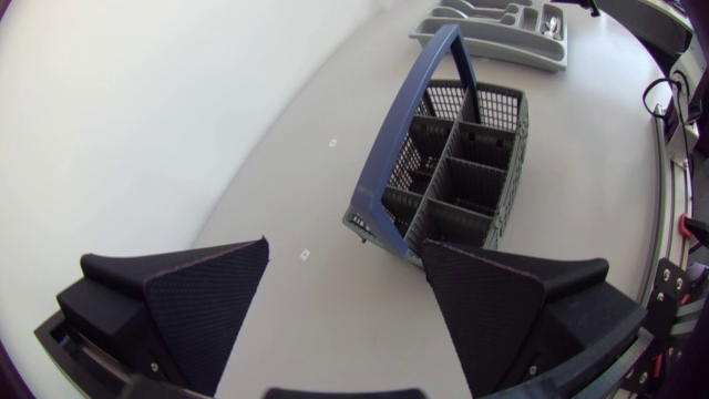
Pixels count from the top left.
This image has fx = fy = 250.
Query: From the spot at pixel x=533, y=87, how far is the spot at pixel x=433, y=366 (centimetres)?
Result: Close to 47.1 centimetres.
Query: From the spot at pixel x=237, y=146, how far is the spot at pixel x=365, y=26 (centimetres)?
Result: Close to 59.0 centimetres.
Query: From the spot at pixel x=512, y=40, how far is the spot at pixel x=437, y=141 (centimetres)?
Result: Close to 35.8 centimetres.
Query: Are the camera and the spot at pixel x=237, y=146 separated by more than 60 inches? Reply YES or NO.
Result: NO
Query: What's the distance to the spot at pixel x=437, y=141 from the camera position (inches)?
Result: It's about 11.9 inches away.
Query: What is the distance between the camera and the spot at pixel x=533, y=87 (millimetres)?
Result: The depth is 335 millimetres.
